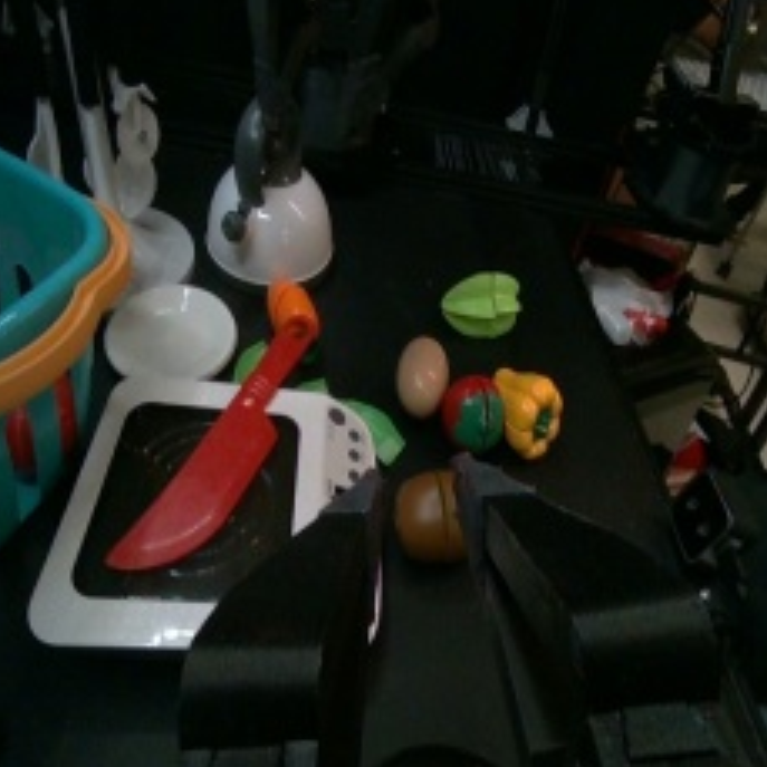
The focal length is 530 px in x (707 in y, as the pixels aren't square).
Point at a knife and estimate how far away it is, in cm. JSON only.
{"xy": [195, 504], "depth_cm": 32.0}
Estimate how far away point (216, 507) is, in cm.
32.2
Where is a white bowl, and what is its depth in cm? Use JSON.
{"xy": [169, 333], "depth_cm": 44.9}
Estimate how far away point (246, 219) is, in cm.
48.1
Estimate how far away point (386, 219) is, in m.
0.667
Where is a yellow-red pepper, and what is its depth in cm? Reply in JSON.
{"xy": [530, 403], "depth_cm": 44.1}
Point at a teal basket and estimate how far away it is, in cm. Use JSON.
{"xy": [41, 249], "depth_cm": 33.6}
